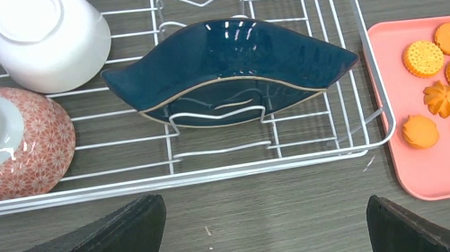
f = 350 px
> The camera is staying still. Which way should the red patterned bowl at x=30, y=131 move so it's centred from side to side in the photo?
right
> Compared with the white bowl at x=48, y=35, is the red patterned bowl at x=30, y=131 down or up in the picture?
down
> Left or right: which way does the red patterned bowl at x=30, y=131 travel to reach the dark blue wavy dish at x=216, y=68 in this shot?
right
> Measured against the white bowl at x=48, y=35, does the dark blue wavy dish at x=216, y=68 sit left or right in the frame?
right
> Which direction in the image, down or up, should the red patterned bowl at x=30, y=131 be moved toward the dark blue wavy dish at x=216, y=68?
up
